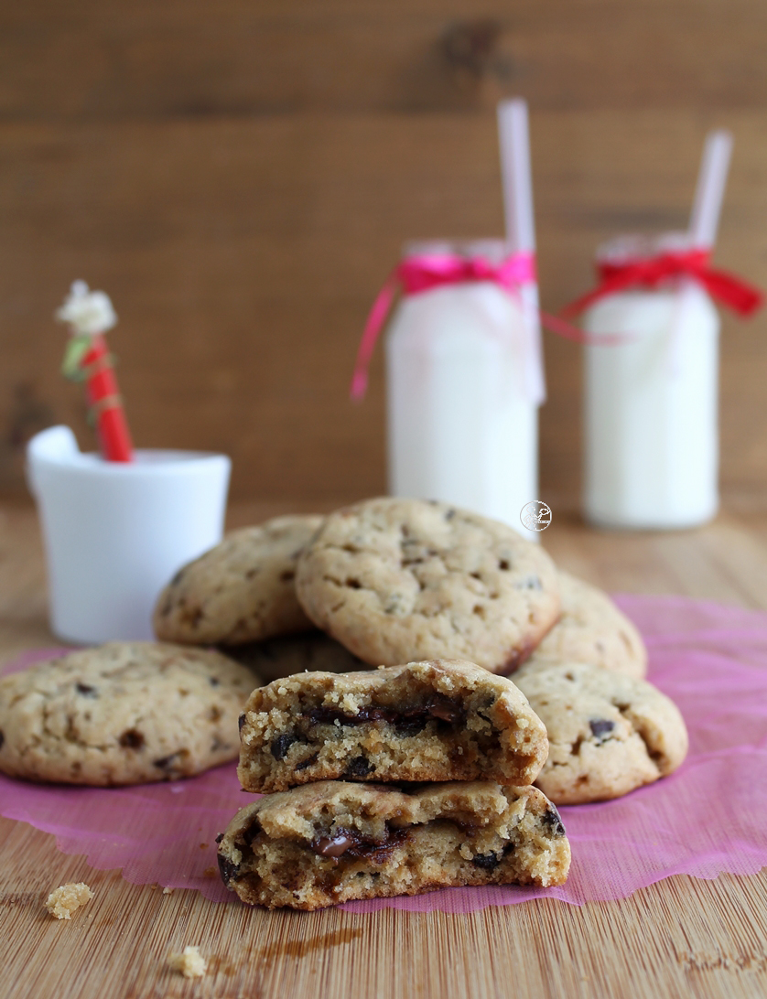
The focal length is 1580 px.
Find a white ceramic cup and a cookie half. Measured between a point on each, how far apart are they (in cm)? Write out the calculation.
White ceramic cup: at (119, 531), depth: about 49.2 cm
Cookie half: at (389, 842), depth: about 36.3 cm
Offset in the image plane: about 10.8 cm
Depth offset = 49.2 - 36.3 = 12.9 cm
Total distance = sqrt(offset in the image plane^2 + depth offset^2) = sqrt(10.8^2 + 12.9^2) = 16.8 cm
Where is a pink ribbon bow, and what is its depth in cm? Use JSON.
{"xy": [437, 277], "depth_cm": 56.7}
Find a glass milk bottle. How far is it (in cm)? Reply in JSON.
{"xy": [462, 393], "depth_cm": 57.4}
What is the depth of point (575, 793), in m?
0.394
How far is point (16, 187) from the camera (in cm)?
66.6
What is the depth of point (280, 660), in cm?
44.3
